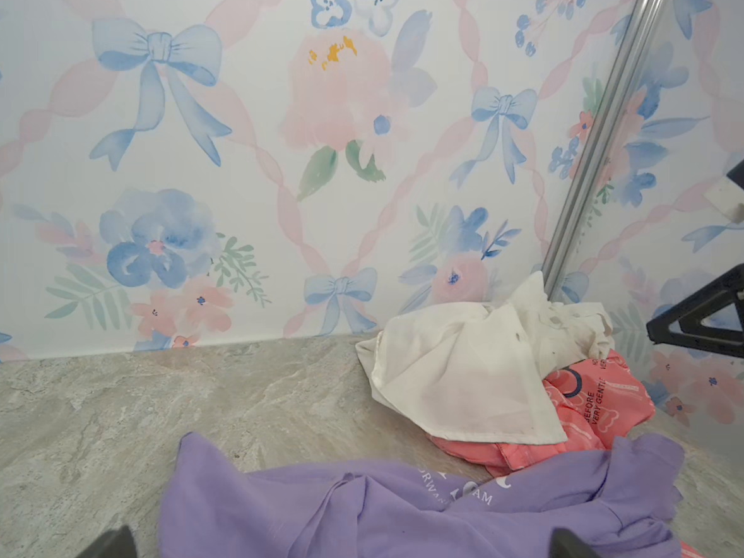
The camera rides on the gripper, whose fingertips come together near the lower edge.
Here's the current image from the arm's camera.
How much do the fingers need to go left or right to get in line with the lavender-purple cloth at (x=286, y=546), in inches? Answer in a sentence.
=> Measured left/right from the fingertips, the lavender-purple cloth at (x=286, y=546) sits 1.4 inches to the left.
Quick check: fingertips to the lavender-purple cloth at (x=286, y=546), along the approach axis, how far, in inches? Answer in a sentence.
=> In the gripper's forward direction, the gap from the tips to the lavender-purple cloth at (x=286, y=546) measures 5.4 inches.
